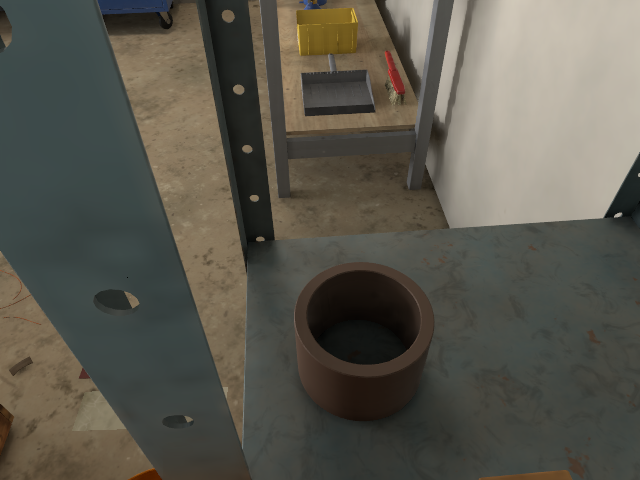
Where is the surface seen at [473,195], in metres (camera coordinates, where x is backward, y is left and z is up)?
(-1.387, -0.436, 0.127)

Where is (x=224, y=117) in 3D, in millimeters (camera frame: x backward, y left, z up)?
(-527, 103, 132)

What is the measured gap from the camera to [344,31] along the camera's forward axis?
1908 millimetres

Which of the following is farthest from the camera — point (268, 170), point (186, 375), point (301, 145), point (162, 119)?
point (162, 119)

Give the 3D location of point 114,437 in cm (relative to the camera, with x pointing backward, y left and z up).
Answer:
(-114.7, 48.3, -46.4)

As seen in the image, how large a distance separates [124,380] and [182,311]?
0.144 ft

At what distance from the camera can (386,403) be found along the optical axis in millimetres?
470

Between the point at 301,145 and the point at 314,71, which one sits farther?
the point at 314,71

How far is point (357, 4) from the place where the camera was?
2.34 meters

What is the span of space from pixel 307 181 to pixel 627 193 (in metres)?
1.24

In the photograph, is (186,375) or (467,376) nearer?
(186,375)

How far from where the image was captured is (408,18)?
1.97m

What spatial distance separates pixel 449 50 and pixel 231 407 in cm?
121.1

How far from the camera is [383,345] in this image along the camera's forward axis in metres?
0.55

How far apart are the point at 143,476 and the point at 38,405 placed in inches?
21.81

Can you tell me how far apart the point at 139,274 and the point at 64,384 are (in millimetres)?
1322

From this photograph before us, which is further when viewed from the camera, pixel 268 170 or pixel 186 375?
pixel 268 170

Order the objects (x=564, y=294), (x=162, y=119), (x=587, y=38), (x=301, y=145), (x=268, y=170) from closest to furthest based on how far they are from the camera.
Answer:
(x=564, y=294), (x=587, y=38), (x=301, y=145), (x=268, y=170), (x=162, y=119)

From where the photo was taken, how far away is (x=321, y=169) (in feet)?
6.07

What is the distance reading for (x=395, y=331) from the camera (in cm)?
55.8

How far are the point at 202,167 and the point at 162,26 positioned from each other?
132.2 cm

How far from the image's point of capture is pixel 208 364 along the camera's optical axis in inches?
6.22

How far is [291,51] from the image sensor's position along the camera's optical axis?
1999mm
